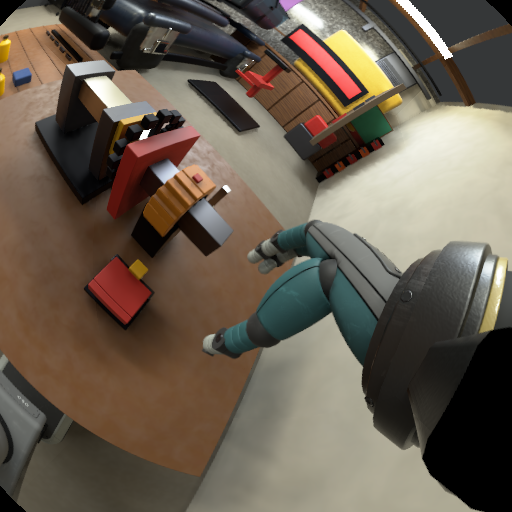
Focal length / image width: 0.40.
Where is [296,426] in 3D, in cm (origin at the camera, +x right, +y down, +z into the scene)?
(22.3, 93.8, 85.6)

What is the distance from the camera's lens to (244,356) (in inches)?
21.11

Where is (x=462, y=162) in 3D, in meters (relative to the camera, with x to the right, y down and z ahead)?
(2.157, -0.977, 1.225)

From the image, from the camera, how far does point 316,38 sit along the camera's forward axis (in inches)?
100.09

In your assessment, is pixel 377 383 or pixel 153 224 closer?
pixel 377 383

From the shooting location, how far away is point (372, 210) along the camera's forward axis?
2001 mm

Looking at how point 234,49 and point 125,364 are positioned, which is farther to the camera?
point 234,49

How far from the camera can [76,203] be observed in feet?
1.140

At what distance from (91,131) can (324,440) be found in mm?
1524

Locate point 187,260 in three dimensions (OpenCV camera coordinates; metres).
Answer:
(-0.181, 0.012, 0.528)

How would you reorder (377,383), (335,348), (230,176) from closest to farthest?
(377,383) < (230,176) < (335,348)

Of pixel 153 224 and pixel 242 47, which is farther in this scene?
pixel 242 47

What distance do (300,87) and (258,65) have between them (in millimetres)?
1162

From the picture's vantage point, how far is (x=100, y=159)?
12.91 inches

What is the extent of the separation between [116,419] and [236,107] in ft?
12.684

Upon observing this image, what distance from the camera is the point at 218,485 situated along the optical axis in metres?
0.694

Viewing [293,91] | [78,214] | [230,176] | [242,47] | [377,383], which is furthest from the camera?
[293,91]

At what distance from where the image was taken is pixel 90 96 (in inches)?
9.98

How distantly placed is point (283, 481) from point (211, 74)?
5.621 m

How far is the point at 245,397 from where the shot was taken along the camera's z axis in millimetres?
1276

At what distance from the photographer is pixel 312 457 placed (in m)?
0.640

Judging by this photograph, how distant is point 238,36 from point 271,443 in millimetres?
6704

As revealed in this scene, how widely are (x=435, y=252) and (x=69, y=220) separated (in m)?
0.554
